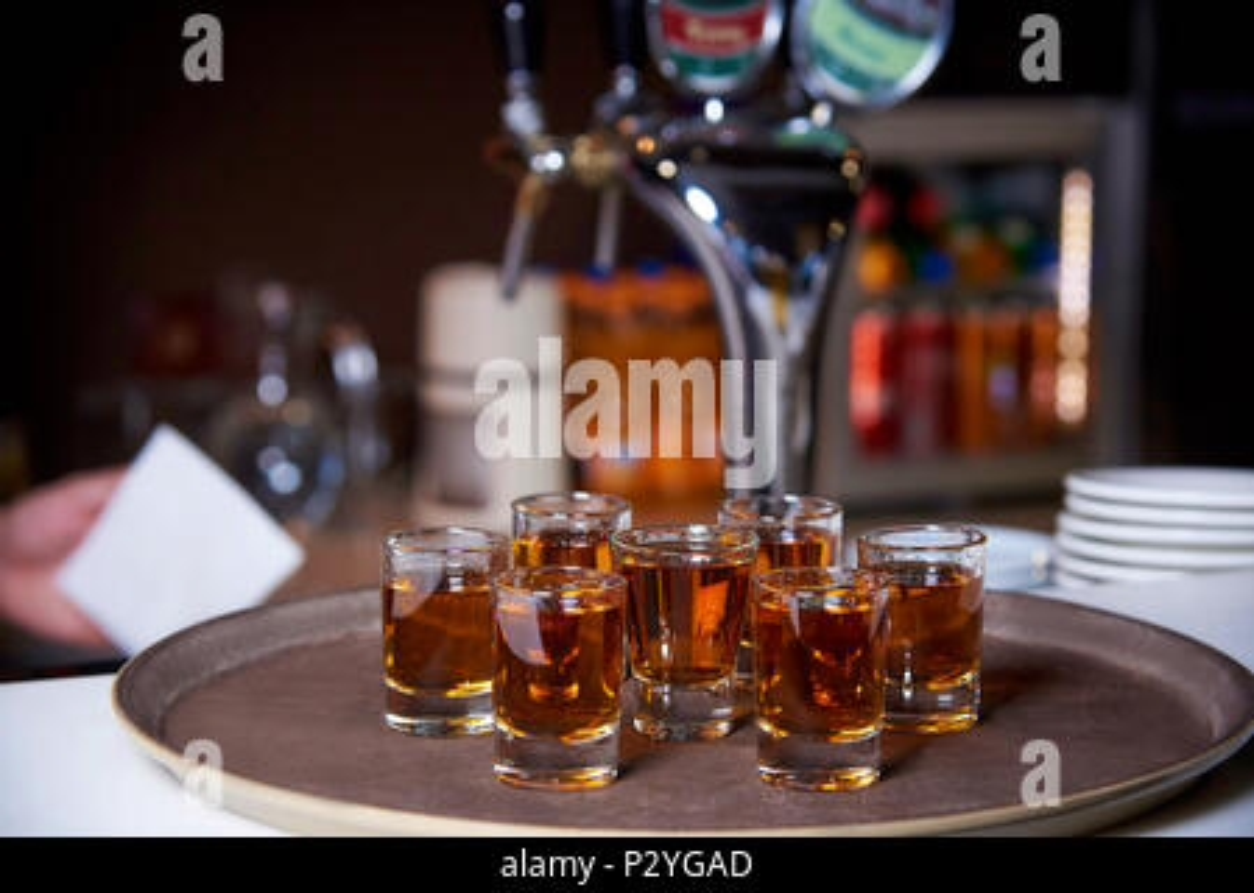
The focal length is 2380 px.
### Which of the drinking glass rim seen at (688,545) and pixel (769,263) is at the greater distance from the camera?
pixel (769,263)

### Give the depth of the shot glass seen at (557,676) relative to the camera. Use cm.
77.4 centimetres

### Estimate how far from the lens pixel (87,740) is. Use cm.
82.6 centimetres

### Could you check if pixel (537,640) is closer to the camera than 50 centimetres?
no

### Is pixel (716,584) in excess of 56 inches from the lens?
no

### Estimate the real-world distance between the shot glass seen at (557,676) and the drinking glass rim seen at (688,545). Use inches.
3.2 inches

